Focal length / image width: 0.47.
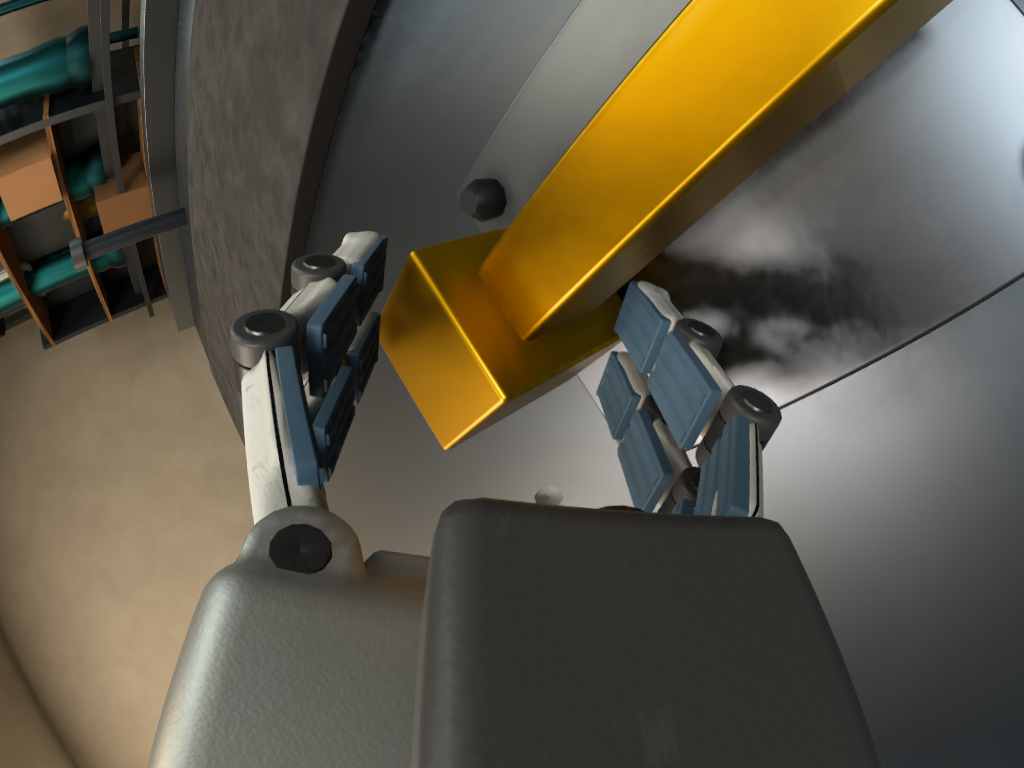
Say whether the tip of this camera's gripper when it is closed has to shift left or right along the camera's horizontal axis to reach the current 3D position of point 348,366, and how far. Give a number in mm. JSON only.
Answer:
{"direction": "left", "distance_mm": 46}

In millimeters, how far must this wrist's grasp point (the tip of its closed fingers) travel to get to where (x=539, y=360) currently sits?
15

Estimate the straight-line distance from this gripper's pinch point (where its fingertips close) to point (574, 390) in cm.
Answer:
13.5

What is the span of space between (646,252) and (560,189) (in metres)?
0.030

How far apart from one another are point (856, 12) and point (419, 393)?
16.2 centimetres

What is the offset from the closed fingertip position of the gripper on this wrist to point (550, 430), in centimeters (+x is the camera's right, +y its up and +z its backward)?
(2.8, -4.3, -15.8)

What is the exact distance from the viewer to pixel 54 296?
7.438 ft

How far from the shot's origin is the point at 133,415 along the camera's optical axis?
10.672ft

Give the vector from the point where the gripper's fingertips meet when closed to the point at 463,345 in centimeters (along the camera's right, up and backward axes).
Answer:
(-1.1, -0.2, 1.5)

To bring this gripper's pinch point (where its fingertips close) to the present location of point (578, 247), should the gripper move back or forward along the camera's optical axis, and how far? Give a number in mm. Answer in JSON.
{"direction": "back", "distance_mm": 36}

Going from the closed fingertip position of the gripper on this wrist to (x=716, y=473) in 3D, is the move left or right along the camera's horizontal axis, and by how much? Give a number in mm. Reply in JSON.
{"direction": "right", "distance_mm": 45}

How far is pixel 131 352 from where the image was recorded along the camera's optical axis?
3419 millimetres

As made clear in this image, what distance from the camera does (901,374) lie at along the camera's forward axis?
0.460 ft

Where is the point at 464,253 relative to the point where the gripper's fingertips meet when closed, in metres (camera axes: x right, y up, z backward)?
(-0.012, 0.027, 0.004)

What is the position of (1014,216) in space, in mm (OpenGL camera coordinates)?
(130, 43, -69)

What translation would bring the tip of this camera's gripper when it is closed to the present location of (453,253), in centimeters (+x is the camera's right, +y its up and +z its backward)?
(-1.5, 2.7, 0.6)

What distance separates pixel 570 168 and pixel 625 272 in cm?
3.7

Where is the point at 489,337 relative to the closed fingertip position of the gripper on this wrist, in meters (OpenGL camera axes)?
(-0.003, 0.000, 0.013)

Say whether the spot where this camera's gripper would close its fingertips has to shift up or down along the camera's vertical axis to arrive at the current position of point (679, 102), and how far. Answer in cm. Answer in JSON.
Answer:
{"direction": "up", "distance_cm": 4.2}

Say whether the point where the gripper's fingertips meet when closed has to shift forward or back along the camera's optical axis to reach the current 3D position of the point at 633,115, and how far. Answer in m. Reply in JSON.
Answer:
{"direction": "back", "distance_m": 0.061}
